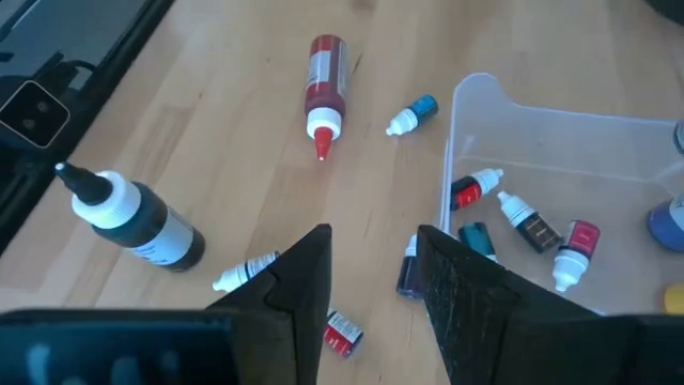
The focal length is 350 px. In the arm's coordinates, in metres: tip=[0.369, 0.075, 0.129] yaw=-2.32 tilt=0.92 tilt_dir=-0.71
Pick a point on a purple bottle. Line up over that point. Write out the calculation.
Purple bottle: at (666, 215)
Spot straight below the gripper: (369, 331)
Offset right in the image ≈ 0.202 m
Offset up in the image ≈ 0.068 m
Image right, in the arm's axes = (cos(yaw), sin(yaw)) = (cos(-2.32), sin(-2.32)) = (-0.681, -0.732)
Image up, in the arm's axes = (-sin(yaw), cos(yaw)) = (0.732, -0.681)
Move = offset right · image right + offset up · image up = 0.202 · (-0.681, -0.732) + 0.068 · (0.732, -0.681) = (-0.088, -0.194) m
Target = tip + move = (0.369, 0.075) + (-0.088, -0.194) = (0.281, -0.119) m
Distance to move = √((-0.088)² + (-0.194)²) = 0.213 m
Lined up before the move (within 0.02 m)? 0.213 ≥ 0.02, so no
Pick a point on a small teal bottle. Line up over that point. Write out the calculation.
Small teal bottle: at (414, 116)
Spot straight below the gripper: (369, 331)
Offset right in the image ≈ 0.043 m
Offset up in the image ≈ 0.161 m
Image right, in the arm's axes = (cos(yaw), sin(yaw)) = (cos(-2.32), sin(-2.32)) = (-0.681, -0.732)
Image up, in the arm's axes = (-sin(yaw), cos(yaw)) = (0.732, -0.681)
Move = offset right · image right + offset up · image up = 0.043 · (-0.681, -0.732) + 0.161 · (0.732, -0.681) = (0.089, -0.141) m
Target = tip + move = (0.369, 0.075) + (0.089, -0.141) = (0.458, -0.066) m
Distance to move = √(0.089² + (-0.141)²) = 0.167 m
Lined up before the move (within 0.02 m)? 0.167 ≥ 0.02, so no
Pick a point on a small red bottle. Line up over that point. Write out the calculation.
Small red bottle: at (326, 79)
Spot straight below the gripper: (369, 331)
Offset right in the image ≈ -0.028 m
Offset up in the image ≈ 0.186 m
Image right, in the arm's axes = (cos(yaw), sin(yaw)) = (cos(-2.32), sin(-2.32)) = (-0.681, -0.732)
Image up, in the arm's axes = (-sin(yaw), cos(yaw)) = (0.732, -0.681)
Move = offset right · image right + offset up · image up = -0.028 · (-0.681, -0.732) + 0.186 · (0.732, -0.681) = (0.155, -0.106) m
Target = tip + move = (0.369, 0.075) + (0.155, -0.106) = (0.524, -0.031) m
Distance to move = √(0.155² + (-0.106)²) = 0.188 m
Lined up before the move (within 0.02 m)? 0.188 ≥ 0.02, so no
